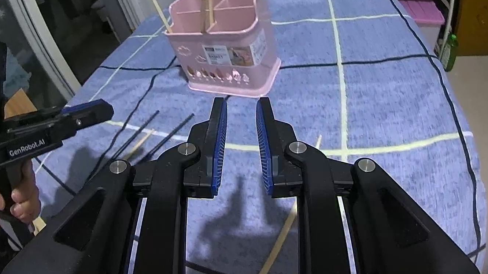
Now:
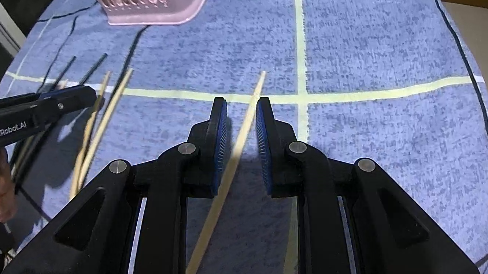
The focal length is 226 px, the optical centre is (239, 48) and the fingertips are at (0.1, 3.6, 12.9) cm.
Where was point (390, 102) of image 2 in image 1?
[398, 153]
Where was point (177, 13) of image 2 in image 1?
[255, 90]
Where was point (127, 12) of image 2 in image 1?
[210, 83]
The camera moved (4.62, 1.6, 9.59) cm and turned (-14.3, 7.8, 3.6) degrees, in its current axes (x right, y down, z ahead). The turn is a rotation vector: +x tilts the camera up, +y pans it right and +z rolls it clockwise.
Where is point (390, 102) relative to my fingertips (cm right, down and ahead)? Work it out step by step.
Match in image 1: (398, 153)
Lens distortion: too large to triangulate
Estimated depth ≈ 12.9 cm
Right of the camera ≈ 10.5 cm
Down from the camera ≈ 3.8 cm
Offset = (right, down, depth) − fingertips = (10.5, 3.8, 12.9) − (0.1, 3.6, 12.9) = (10.4, 0.2, 0.0) cm
If I closed now, would that point be between the fingertips? no
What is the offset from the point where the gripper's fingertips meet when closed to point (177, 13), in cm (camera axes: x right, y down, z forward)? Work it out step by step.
Match in image 1: (255, 90)
Lens distortion: small
Corrected for the turn = (255, 90) rotated by (14.3, -7.8, -3.6) degrees = (225, 33)
Parallax in x = 225 − 177 = 48 px
Pixels from centre = 225 − 239 = -14 px
Depth = (focal length × move right − pixels from centre × move ahead) / parallax = (226 × 4.62 − (-14) × 9.59) / 48 = (1044.12 − (-134.26)) / 48 = 1178.38 / 48 = 24.5 cm
Right of the camera ≈ -7.0 cm
Down from the camera ≈ -3.9 cm
Offset = (right, down, depth) − fingertips = (-7.0, -3.9, 24.5) − (0.1, 3.6, 12.9) = (-7.1, -7.5, 11.6) cm
If I closed now, would that point be between the fingertips? no
